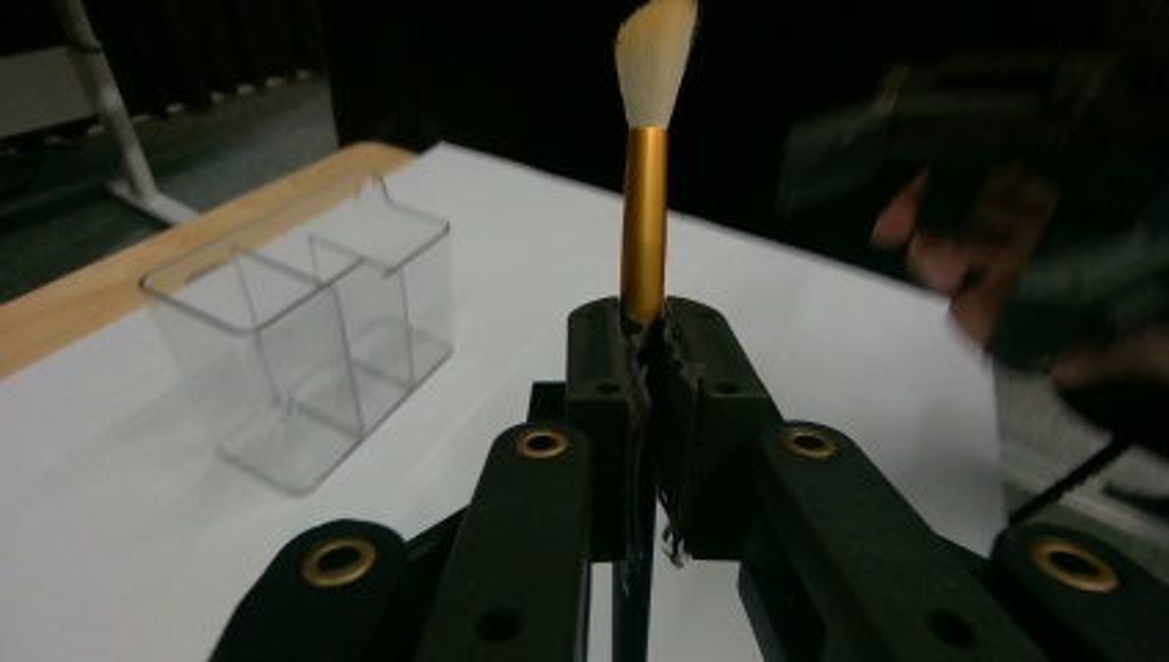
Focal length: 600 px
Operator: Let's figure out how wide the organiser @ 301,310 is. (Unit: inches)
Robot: 5.4 inches
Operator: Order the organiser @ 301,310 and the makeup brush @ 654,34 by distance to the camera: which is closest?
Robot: the makeup brush
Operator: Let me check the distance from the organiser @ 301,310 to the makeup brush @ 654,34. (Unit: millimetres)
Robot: 189 millimetres
